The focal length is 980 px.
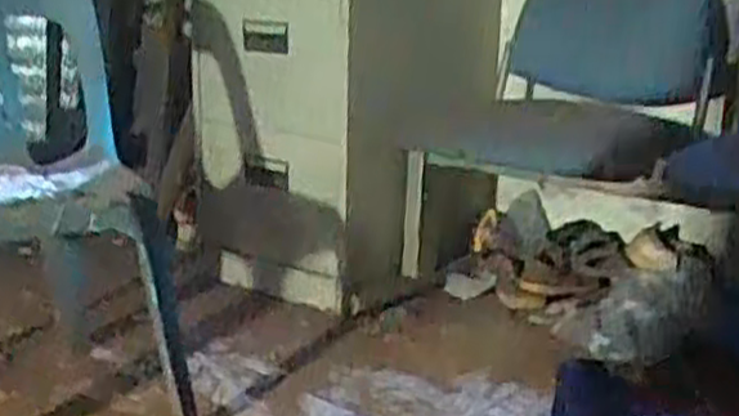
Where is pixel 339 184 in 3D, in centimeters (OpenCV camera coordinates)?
(-6.4, -4.8, 205.1)

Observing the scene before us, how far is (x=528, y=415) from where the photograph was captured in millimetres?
1672

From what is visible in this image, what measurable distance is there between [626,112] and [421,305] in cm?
54.4

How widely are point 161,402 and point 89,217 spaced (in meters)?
0.37

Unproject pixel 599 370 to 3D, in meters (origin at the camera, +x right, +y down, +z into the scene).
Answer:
(0.399, 0.284, 1.753)

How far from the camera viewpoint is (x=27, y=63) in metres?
2.69

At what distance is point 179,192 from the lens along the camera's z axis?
2430 mm

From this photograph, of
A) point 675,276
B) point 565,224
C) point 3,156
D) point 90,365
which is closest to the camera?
point 3,156

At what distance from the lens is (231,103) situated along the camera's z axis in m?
2.24

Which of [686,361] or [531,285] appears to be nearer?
[686,361]

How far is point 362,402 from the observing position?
5.647ft

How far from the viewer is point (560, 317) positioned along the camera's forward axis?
206.8cm

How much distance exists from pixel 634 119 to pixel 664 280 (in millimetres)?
375

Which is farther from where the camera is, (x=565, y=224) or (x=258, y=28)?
(x=565, y=224)

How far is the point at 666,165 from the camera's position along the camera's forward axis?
1.87m

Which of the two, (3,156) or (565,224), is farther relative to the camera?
(565,224)

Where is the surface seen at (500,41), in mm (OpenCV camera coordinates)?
(304, -389, 2344)

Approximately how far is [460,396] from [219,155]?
76.6 centimetres

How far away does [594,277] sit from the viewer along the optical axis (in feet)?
7.08

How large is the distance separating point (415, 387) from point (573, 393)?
28.7cm

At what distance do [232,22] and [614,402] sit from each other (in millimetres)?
1022

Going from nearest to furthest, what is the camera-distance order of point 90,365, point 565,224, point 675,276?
point 90,365, point 675,276, point 565,224

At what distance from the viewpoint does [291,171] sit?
209.0 cm
